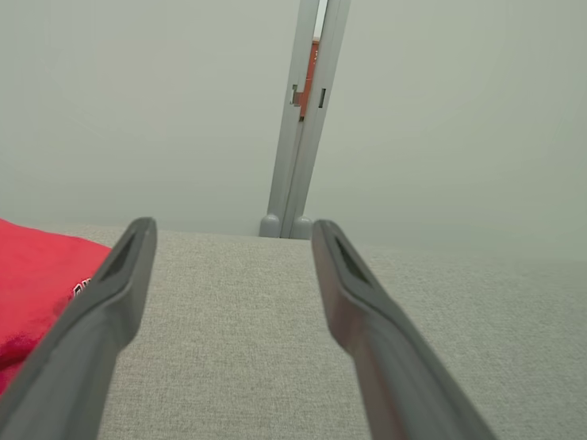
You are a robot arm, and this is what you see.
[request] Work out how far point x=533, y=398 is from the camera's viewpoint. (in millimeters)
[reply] The range from the camera to point x=533, y=398 is 308 mm.
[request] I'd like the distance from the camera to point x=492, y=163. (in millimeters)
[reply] The range from the camera to point x=492, y=163 is 839 mm.
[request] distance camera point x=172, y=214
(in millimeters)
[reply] The camera is separated from point x=172, y=214 by 752 mm.
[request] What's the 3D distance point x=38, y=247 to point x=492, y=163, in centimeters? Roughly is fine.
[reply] Going straight from point x=38, y=247 to point x=492, y=163 covers 82 cm.
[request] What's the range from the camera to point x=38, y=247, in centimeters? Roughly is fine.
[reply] The z-distance from the camera to point x=38, y=247 is 30 cm.
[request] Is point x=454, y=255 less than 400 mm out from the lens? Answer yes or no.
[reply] no
